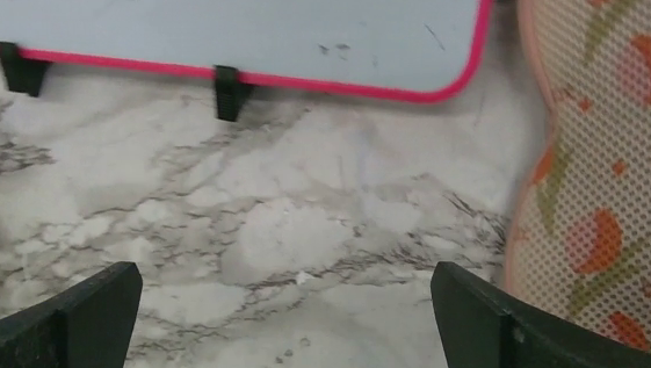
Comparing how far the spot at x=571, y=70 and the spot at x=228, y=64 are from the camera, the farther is the spot at x=228, y=64.
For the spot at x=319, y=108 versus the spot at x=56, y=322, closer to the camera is the spot at x=56, y=322.
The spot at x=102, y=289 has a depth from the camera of 11.7 cm.
